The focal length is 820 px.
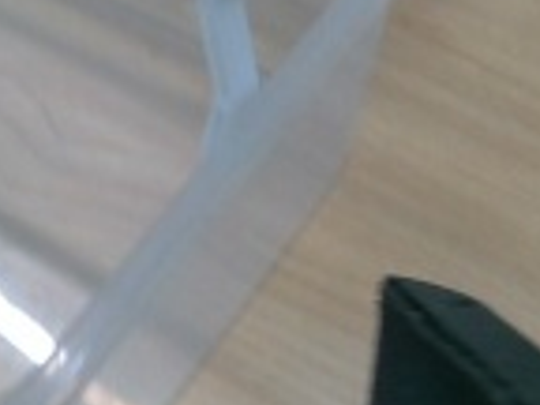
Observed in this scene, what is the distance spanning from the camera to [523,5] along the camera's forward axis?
0.316 m

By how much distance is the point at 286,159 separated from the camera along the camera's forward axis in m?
0.252

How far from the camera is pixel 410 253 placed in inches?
10.22

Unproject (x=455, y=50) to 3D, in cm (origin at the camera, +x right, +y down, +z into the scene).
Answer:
(6.1, -5.1, 30.4)

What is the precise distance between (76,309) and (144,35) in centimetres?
11.1

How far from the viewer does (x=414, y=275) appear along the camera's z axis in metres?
0.256

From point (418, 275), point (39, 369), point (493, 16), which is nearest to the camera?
point (39, 369)

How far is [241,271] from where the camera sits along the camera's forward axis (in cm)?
25.1

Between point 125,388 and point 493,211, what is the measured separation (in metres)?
0.126

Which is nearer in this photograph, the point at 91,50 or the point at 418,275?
the point at 418,275

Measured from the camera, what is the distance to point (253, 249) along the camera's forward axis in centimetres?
25.4

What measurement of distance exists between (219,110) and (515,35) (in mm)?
106

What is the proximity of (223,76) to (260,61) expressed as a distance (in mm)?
14

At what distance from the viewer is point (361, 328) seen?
24.5 centimetres

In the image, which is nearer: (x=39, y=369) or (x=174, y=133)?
(x=39, y=369)

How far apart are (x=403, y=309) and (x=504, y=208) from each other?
181 millimetres

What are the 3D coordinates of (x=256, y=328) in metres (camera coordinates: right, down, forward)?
(-0.004, 0.037, 0.243)

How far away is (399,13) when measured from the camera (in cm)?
31.3

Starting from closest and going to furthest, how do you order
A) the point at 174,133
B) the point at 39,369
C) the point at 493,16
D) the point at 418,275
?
the point at 39,369, the point at 418,275, the point at 174,133, the point at 493,16

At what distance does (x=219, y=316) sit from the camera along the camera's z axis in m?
0.244

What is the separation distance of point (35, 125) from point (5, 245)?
0.048 m

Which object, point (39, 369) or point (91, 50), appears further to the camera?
point (91, 50)

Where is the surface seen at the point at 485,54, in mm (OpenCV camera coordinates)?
(71, -49, 303)
